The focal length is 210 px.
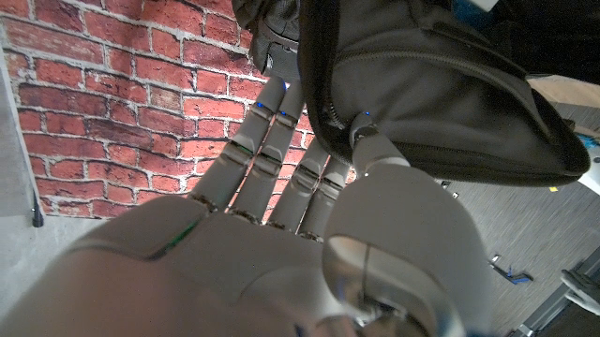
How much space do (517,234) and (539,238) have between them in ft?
0.36

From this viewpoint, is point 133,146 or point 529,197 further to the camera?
point 529,197

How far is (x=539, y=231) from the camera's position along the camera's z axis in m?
1.48

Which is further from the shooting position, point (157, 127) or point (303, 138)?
point (303, 138)

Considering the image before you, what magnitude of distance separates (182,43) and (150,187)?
464 mm

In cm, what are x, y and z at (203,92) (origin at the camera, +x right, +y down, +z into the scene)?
(-31.0, -24.1, 64.7)

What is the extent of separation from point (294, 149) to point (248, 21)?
0.58 metres

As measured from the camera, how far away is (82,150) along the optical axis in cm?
67.6

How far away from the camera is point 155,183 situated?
0.74 meters

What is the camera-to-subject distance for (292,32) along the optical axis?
0.24 metres

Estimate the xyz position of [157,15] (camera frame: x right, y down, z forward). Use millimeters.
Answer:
(-390, -397, 557)

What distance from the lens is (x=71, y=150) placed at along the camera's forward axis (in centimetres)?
66.5

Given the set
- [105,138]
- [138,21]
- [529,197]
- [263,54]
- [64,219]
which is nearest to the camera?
[263,54]

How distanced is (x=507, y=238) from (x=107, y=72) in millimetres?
2497

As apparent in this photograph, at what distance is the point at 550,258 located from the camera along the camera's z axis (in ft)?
4.64

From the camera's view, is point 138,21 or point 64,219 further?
point 64,219

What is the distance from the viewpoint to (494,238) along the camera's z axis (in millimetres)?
1682

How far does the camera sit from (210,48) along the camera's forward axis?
1.981 ft

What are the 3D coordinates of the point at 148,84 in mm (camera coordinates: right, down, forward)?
(-467, -254, 627)

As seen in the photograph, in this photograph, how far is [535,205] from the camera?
152.3 cm

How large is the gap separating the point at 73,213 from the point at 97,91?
41.7 cm

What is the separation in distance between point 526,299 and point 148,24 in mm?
2492

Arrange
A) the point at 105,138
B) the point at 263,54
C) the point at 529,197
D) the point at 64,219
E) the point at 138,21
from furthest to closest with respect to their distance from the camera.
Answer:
1. the point at 529,197
2. the point at 64,219
3. the point at 105,138
4. the point at 138,21
5. the point at 263,54
